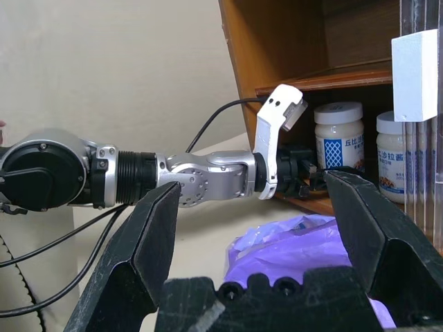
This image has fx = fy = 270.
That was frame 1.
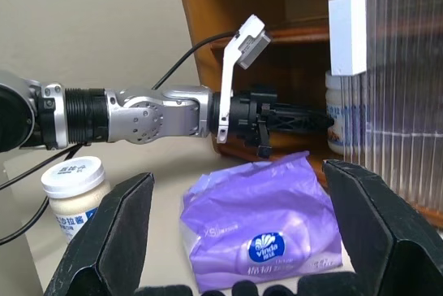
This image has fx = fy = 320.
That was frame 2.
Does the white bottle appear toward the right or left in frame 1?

right

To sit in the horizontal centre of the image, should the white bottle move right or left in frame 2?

right

